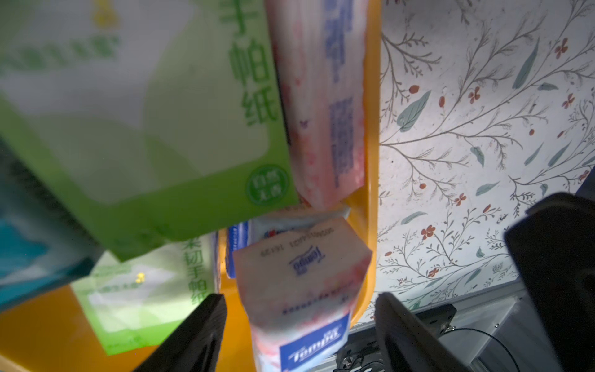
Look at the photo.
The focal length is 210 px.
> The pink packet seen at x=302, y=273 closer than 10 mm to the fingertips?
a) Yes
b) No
b)
